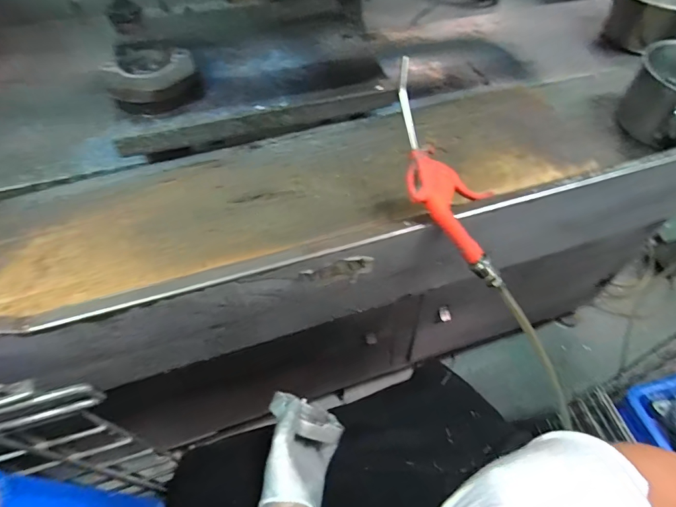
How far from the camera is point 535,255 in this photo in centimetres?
58.5

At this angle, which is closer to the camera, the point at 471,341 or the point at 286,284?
the point at 286,284

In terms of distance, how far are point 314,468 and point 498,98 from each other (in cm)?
54.1

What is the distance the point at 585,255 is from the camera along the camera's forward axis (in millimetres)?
960

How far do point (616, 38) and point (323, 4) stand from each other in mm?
532

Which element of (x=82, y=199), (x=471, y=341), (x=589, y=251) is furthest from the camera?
(x=471, y=341)

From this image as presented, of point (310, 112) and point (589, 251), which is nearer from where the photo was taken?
point (310, 112)

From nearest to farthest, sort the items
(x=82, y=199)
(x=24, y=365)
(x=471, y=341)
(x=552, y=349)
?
(x=24, y=365)
(x=82, y=199)
(x=471, y=341)
(x=552, y=349)

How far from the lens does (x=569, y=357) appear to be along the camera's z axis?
4.194ft

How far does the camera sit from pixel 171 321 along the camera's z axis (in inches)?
16.69

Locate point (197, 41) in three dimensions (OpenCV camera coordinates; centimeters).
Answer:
(-19.8, -30.1, 59.7)

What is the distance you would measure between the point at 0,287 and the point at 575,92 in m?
0.779

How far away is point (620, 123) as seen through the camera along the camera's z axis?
56.0 centimetres

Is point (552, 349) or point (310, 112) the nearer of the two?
point (310, 112)

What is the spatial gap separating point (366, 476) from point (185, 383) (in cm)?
36.3

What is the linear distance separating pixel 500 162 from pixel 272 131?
29.3 cm

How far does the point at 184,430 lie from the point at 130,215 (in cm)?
43.3

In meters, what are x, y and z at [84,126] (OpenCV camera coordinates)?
(-0.349, -0.177, 0.598)

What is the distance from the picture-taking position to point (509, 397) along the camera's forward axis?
45.43 inches

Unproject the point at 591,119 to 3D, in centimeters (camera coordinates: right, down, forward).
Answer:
(38.2, -20.2, 57.6)

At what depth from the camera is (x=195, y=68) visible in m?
0.532

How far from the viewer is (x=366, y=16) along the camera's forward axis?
1.020 metres

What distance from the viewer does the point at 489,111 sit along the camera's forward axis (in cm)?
51.4
